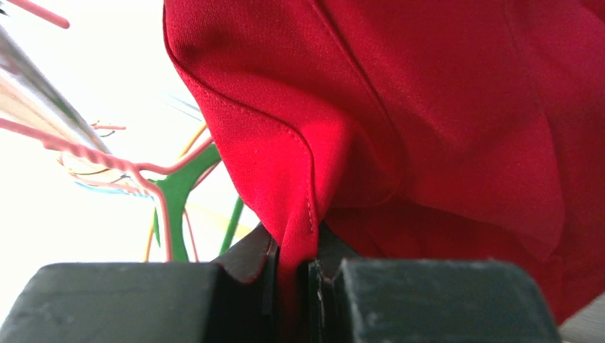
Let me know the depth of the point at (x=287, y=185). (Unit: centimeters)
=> Maybe 9.8 cm.
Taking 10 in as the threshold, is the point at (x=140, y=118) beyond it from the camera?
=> yep
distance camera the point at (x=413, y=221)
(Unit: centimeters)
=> Around 15.0 cm.
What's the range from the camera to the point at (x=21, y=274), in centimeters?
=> Looks like 47.7 cm.
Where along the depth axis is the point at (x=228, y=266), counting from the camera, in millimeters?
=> About 76 mm from the camera.
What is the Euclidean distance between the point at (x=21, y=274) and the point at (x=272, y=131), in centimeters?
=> Around 59.4 cm.
